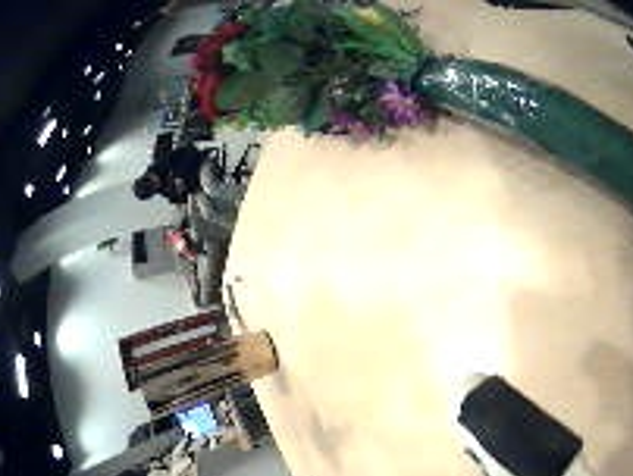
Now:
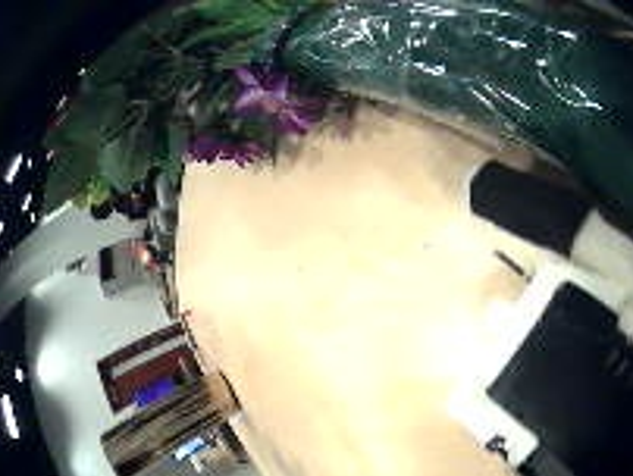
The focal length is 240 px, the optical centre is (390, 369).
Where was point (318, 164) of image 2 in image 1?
[408, 146]
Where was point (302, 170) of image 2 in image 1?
[394, 149]
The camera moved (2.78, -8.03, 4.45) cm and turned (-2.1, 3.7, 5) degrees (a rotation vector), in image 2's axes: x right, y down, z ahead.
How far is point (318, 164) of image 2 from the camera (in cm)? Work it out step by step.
In image 1: (408, 146)
Lens distortion: too large to triangulate
Depth: about 10.0 cm
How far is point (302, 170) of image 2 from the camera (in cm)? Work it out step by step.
In image 1: (394, 149)
Lens distortion: too large to triangulate
Depth: about 10.8 cm
